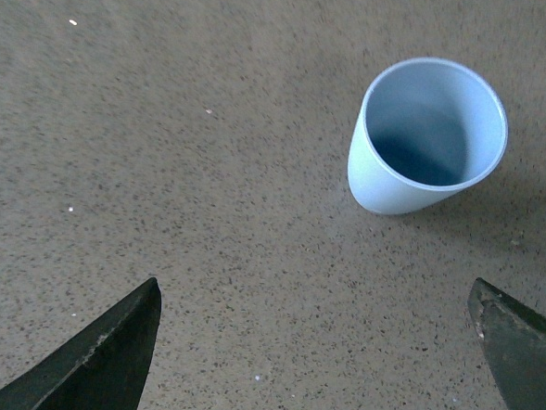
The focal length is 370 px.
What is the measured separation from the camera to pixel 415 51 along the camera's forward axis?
1.085ft

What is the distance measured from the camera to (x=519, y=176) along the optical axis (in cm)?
29.3

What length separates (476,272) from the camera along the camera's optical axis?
272mm

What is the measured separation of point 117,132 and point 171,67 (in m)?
0.07

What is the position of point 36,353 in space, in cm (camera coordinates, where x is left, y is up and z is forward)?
(17.1, -10.8, 26.4)

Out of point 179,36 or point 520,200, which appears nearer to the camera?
point 520,200

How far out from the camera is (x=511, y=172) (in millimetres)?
294

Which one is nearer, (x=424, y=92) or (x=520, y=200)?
(x=424, y=92)

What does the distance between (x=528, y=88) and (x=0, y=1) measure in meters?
0.49

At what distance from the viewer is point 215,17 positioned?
1.135 ft

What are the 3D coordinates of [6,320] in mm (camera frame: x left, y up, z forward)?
(198, -86, 272)

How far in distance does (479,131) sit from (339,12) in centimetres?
19.8

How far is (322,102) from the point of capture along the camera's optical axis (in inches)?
12.48

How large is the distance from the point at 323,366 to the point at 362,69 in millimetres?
247

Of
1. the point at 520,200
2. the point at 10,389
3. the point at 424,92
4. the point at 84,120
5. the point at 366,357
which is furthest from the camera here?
the point at 84,120

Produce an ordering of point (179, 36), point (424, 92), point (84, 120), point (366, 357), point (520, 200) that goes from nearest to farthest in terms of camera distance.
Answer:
point (424, 92) < point (366, 357) < point (520, 200) < point (84, 120) < point (179, 36)

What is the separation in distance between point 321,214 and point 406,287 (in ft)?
0.27

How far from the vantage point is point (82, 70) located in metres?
0.33

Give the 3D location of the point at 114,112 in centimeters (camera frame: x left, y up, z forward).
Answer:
(13.6, 7.9, 31.9)

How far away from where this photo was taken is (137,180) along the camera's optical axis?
30.0cm

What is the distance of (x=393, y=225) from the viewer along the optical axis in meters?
0.28

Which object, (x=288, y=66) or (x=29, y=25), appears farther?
(x=29, y=25)

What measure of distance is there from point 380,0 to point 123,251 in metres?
0.32
